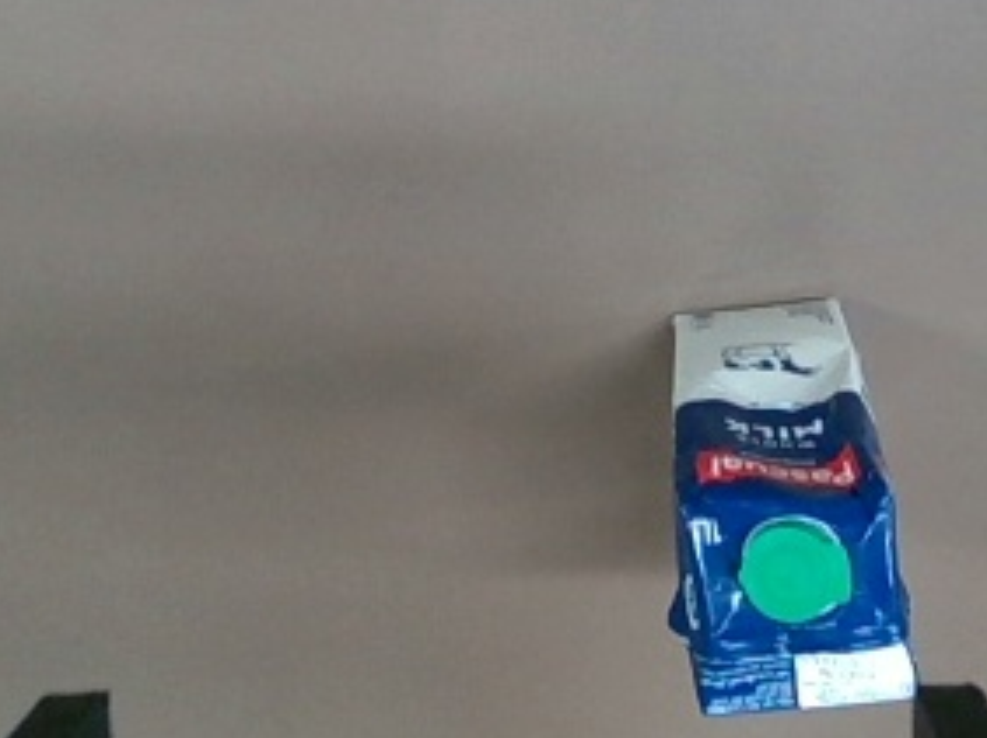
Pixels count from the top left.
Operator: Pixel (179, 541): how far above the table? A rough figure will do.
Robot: 0cm.
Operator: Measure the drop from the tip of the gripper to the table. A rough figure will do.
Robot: 45cm.
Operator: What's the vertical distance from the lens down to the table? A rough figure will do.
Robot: 60cm.
